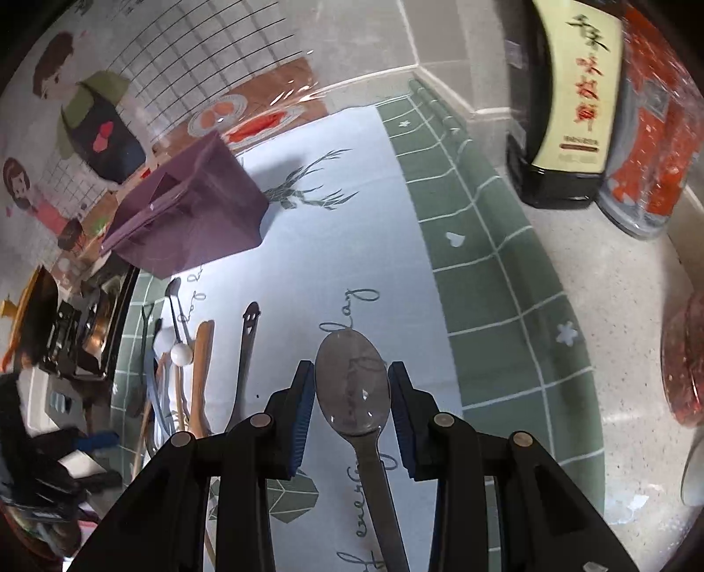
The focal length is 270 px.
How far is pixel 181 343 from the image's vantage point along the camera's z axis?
216mm

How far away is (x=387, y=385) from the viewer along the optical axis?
10.6cm

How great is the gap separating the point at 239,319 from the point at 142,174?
0.441m

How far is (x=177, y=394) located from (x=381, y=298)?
205mm

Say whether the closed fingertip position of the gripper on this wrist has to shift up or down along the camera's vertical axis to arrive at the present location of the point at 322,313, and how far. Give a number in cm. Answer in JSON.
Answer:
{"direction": "up", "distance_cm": 2.6}

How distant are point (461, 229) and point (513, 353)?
0.101 metres

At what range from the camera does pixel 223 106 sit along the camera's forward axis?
0.308m

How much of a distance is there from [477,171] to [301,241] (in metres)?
0.162

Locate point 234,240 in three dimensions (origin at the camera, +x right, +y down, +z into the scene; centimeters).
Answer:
(-11.3, -5.8, 24.3)

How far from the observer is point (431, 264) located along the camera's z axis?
186 millimetres

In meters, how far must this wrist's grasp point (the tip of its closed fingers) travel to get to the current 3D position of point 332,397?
0.024

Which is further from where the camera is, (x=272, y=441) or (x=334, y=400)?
(x=334, y=400)

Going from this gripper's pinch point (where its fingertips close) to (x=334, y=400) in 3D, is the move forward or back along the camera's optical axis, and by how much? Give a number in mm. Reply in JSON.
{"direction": "back", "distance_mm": 23}

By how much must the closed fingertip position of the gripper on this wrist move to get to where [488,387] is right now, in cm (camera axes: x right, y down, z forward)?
(7.7, 1.4, 0.5)

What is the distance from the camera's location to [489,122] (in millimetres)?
175

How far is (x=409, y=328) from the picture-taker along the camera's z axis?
0.170 meters

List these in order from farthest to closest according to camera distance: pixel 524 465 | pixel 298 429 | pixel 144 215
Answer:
pixel 144 215, pixel 298 429, pixel 524 465

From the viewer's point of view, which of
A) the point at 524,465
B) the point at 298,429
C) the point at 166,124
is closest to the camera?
the point at 524,465

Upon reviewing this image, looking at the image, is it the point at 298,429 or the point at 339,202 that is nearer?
the point at 298,429

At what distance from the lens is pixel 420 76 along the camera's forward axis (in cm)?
25.5

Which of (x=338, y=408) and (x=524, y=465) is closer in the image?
(x=524, y=465)

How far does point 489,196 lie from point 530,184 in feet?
0.141

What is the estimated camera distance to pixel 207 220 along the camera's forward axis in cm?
21.1

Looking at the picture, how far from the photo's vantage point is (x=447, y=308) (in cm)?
16.7

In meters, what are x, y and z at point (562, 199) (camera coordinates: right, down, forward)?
(0.172, -0.081, 0.161)

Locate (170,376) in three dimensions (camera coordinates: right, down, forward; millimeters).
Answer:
(-180, 77, 220)

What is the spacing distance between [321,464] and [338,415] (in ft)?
0.228
